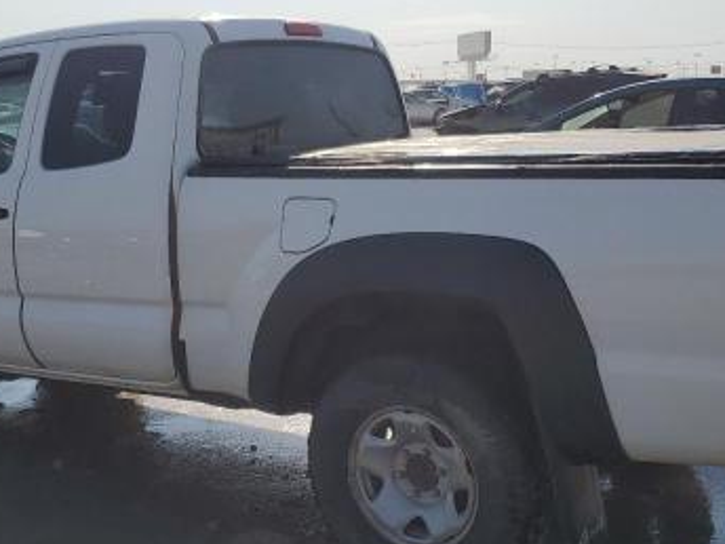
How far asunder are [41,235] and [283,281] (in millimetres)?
1283

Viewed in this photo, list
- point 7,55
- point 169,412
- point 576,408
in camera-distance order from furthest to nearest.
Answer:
point 169,412
point 7,55
point 576,408

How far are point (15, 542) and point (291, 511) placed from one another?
3.79 feet

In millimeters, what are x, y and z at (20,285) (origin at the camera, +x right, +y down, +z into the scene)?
(-1477, 59, 4515)

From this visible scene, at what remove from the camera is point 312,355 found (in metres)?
3.81

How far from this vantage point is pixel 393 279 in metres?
3.41

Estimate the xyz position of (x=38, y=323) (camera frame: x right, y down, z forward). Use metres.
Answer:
(-1.38, 0.22, 4.46)

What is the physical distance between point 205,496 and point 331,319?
1.49 m

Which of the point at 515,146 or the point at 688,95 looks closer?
the point at 515,146

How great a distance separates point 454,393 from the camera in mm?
3479

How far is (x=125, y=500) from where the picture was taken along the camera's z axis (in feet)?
15.5

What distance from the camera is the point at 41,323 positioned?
4.46 m

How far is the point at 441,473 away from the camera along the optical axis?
11.9 feet

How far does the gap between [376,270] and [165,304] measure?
103 cm

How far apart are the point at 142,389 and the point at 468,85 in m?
39.8

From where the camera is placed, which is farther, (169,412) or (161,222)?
(169,412)

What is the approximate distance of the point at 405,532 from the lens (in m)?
3.71

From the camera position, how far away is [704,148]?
3.25 meters

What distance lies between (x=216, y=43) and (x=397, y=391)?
5.48 ft

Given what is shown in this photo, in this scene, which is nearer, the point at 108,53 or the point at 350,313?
the point at 350,313

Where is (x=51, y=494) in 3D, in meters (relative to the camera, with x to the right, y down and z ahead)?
(-1.43, 1.02, 4.80)

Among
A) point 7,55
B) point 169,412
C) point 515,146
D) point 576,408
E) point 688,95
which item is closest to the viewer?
point 576,408

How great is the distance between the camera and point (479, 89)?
4114 cm
